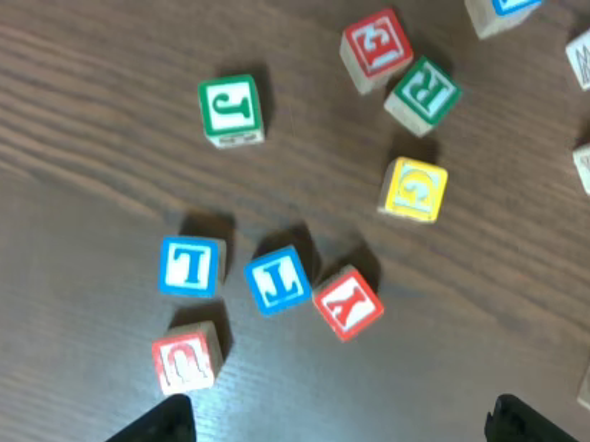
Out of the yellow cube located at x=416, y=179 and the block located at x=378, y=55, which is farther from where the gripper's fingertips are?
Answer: block
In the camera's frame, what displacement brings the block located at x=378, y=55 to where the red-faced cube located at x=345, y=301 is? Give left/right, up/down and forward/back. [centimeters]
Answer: 1.8 to the left, then 13.5 down, then 0.8 forward
